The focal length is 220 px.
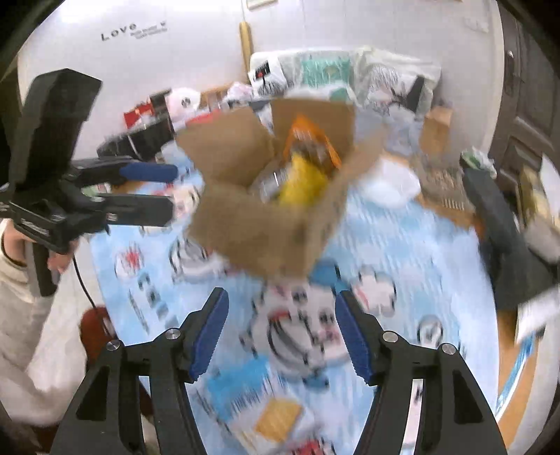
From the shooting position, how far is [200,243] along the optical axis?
9.16 inches

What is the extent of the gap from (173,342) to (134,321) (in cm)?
24.9

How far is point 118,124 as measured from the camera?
3.993ft

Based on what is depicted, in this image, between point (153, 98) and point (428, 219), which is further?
point (153, 98)

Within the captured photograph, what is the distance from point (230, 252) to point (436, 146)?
0.979 meters

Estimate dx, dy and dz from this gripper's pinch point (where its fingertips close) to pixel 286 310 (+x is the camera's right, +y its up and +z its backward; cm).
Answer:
(0.7, -4.9, -11.7)

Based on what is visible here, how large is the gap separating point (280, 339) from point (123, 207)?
200 millimetres

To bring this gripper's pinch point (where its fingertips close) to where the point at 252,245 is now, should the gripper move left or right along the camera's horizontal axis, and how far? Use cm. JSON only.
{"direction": "left", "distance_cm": 2.6}

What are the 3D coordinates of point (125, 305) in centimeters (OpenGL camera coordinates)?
(-23.7, -10.2, -25.8)

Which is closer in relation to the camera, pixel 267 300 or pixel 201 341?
pixel 201 341

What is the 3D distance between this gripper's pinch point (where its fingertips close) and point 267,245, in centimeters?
7.0

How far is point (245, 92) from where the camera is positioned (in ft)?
5.372

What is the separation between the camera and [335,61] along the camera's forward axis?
3.755ft

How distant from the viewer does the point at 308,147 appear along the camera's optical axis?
254mm

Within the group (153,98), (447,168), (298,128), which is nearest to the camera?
(298,128)

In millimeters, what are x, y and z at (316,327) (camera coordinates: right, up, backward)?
(42, -101, -228)

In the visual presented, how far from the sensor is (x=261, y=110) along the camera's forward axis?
132.6 centimetres

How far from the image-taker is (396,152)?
800 millimetres

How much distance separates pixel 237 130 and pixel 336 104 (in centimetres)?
14.7

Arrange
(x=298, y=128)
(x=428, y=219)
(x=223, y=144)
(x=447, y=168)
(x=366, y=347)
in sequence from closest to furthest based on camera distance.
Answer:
(x=366, y=347) < (x=298, y=128) < (x=223, y=144) < (x=428, y=219) < (x=447, y=168)

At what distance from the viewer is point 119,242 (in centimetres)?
35.6

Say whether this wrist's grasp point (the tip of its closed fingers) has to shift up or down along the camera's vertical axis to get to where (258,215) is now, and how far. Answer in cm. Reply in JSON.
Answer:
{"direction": "up", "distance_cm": 5.8}

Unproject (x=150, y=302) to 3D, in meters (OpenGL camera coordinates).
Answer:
(-0.186, -0.092, -0.262)

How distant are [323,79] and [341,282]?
1.609 metres

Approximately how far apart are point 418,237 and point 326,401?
10.90 inches

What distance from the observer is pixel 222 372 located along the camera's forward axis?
0.647ft

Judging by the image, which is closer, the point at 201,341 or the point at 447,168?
the point at 201,341
